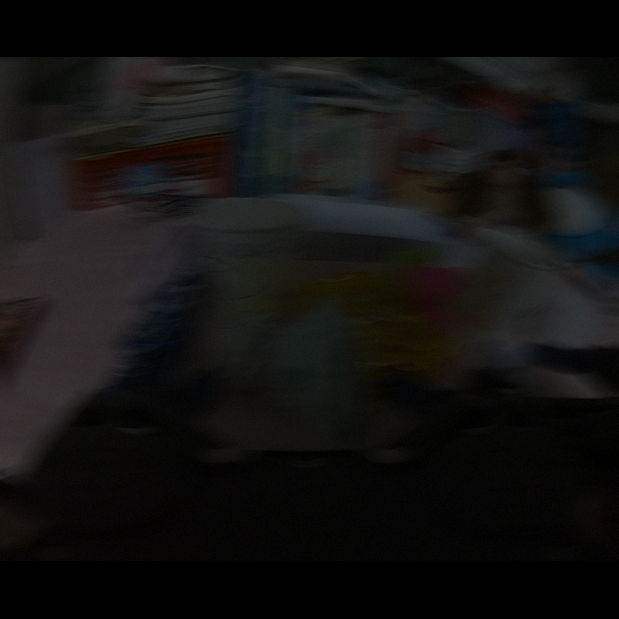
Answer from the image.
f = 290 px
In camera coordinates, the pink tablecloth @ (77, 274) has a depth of 11 in.
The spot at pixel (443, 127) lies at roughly 24 in from the camera.
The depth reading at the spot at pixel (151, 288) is 7 in.
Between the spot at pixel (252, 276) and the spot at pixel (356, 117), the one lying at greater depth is the spot at pixel (356, 117).
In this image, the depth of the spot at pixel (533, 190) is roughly 17 in.
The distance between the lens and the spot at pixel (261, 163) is 22 in.
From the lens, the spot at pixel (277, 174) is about 23 in away.
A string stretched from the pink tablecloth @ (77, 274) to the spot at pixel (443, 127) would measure 33 in.
